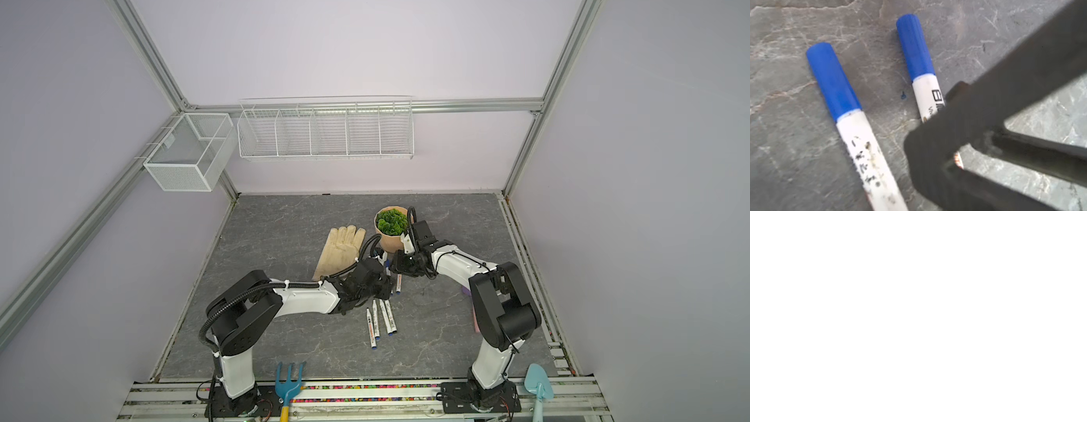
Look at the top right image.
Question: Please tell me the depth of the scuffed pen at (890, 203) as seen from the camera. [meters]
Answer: ~0.113 m.

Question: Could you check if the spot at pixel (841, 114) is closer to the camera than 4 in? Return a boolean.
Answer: False

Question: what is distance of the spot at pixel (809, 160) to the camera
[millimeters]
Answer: ~120 mm.

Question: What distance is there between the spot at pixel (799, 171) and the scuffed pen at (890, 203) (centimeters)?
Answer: ~4.3 cm.

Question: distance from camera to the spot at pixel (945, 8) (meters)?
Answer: ~0.172 m.

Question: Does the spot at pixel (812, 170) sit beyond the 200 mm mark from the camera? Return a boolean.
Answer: False

